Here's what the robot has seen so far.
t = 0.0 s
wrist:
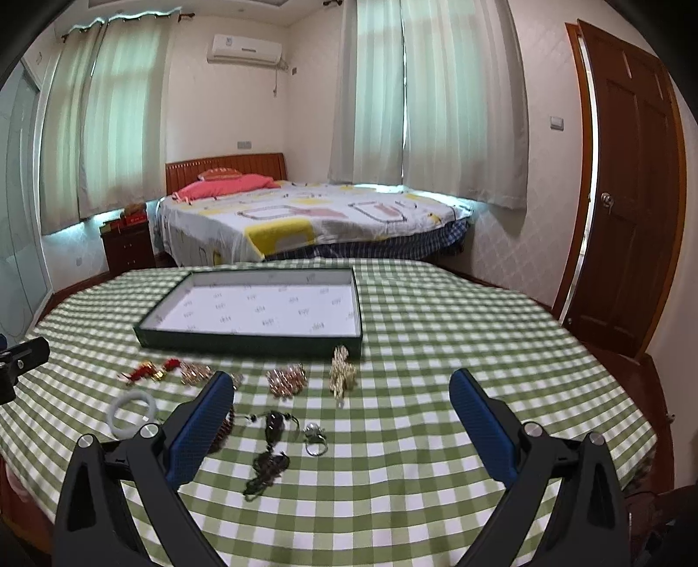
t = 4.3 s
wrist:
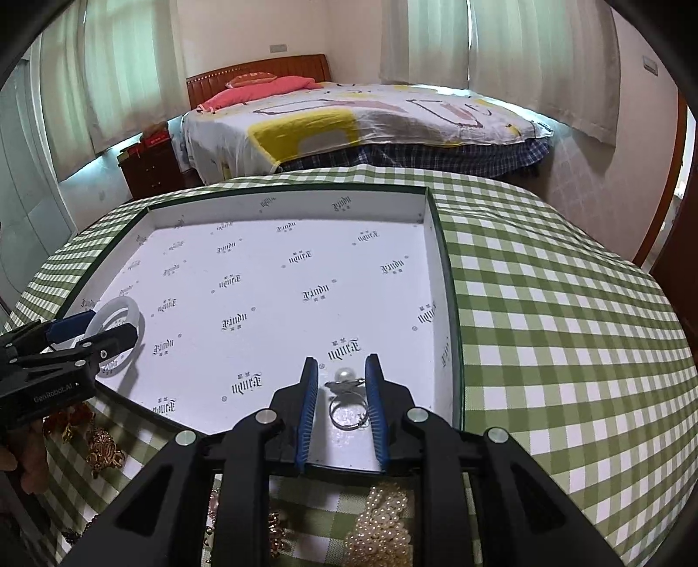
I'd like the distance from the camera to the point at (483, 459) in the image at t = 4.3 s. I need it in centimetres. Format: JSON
{"estimate_cm": 5.7}
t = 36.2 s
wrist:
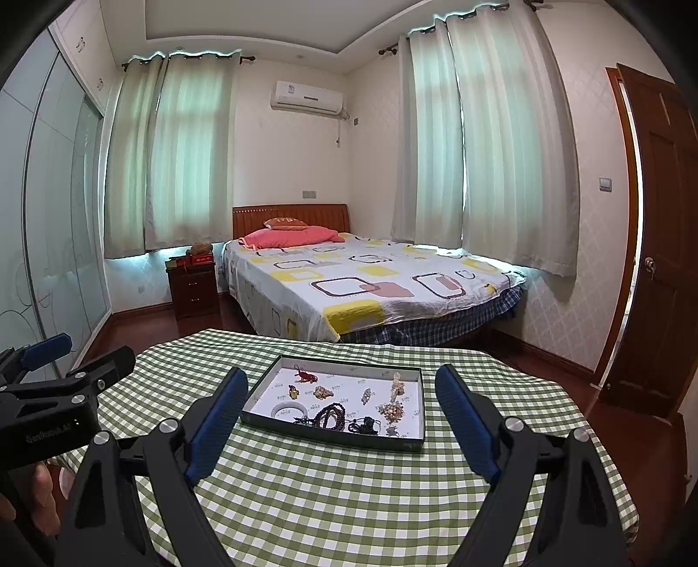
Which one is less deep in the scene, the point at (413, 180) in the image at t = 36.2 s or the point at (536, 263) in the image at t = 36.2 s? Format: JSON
{"estimate": "point at (536, 263) in the image at t = 36.2 s"}
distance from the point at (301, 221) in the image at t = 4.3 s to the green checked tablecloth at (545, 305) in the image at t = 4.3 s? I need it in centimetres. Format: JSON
{"estimate_cm": 23.0}
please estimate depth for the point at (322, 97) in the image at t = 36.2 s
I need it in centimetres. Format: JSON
{"estimate_cm": 246.7}
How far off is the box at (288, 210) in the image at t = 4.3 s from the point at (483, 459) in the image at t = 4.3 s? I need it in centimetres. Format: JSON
{"estimate_cm": 24.7}
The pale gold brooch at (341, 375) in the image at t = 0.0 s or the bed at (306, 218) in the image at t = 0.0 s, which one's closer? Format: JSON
{"estimate": "pale gold brooch"}
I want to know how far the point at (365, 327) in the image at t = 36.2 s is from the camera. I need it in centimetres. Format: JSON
{"estimate_cm": 88.9}
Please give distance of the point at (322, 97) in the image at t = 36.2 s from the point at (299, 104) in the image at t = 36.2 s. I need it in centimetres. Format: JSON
{"estimate_cm": 32.3}
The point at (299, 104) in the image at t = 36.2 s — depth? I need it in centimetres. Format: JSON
{"estimate_cm": 239.2}
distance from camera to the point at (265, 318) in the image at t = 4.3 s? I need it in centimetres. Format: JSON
{"estimate_cm": 17.3}
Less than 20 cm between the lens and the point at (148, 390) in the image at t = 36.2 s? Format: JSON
{"estimate": false}
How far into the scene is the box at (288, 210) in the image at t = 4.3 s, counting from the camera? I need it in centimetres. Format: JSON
{"estimate_cm": 24.6}
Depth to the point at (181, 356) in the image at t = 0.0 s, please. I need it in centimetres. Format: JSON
{"estimate_cm": 31.3}
